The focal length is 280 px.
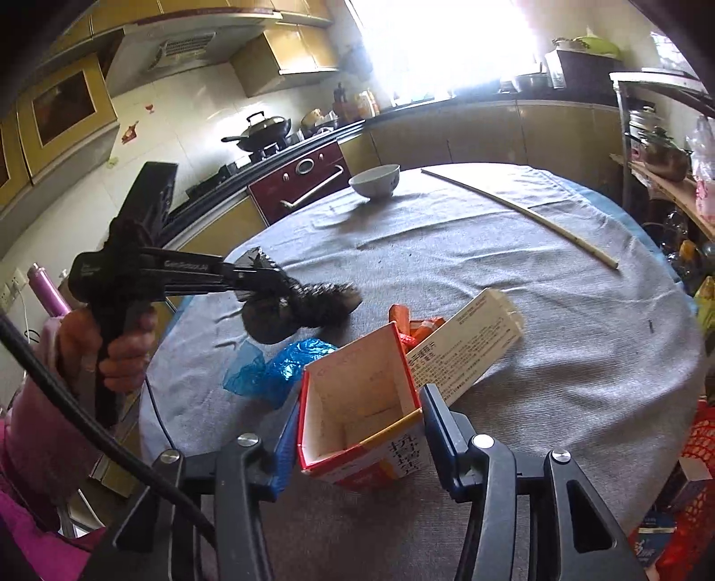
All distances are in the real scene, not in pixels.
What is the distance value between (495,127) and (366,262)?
50.38 inches

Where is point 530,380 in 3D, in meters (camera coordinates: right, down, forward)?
(0.123, 0.048, 0.170)

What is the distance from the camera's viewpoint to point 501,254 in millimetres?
285

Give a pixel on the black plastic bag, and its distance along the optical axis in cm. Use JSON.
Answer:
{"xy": [295, 308], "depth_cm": 24.1}

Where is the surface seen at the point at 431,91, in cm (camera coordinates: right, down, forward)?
(50.1, -161.8, 145.8)

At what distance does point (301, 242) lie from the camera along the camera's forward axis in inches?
20.53

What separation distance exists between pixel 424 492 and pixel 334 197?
71.9 cm

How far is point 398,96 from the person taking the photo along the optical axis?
1.577 m

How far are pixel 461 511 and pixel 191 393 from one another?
0.331 meters

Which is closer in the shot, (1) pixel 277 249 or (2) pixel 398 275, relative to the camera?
(2) pixel 398 275

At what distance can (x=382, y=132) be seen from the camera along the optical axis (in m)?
1.316

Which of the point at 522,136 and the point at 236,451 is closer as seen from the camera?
the point at 236,451

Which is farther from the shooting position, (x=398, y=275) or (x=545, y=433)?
(x=398, y=275)

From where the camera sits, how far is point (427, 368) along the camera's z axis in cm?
17.3

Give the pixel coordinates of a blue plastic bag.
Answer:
(277, 362)

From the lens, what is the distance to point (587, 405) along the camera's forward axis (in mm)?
134

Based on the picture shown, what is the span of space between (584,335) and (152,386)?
1.857ft

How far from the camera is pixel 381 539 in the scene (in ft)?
0.417

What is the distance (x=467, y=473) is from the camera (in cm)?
6.9
